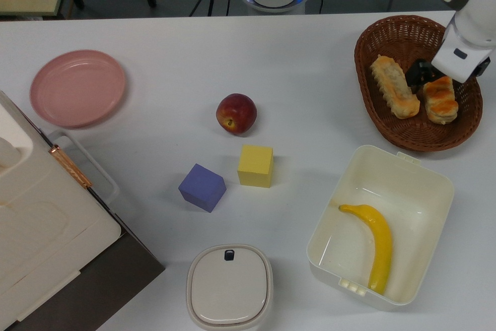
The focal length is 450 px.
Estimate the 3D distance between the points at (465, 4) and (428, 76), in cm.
20.1
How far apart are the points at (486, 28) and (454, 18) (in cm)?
6.8
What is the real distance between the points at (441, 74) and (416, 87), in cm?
7.1
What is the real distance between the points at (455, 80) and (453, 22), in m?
0.22
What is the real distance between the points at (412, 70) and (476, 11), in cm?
20.2
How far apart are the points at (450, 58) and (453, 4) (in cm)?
8.3
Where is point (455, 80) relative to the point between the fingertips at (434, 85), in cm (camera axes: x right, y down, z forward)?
4.3, -1.0, -0.2
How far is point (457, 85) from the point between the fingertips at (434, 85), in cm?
4.6
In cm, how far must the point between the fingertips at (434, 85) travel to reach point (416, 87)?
5.3
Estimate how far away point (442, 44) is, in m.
0.72
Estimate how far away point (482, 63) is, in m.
0.84
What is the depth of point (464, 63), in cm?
71.7
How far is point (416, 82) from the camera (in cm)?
87.5
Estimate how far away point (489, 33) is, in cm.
67.8
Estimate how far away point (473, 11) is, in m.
0.66
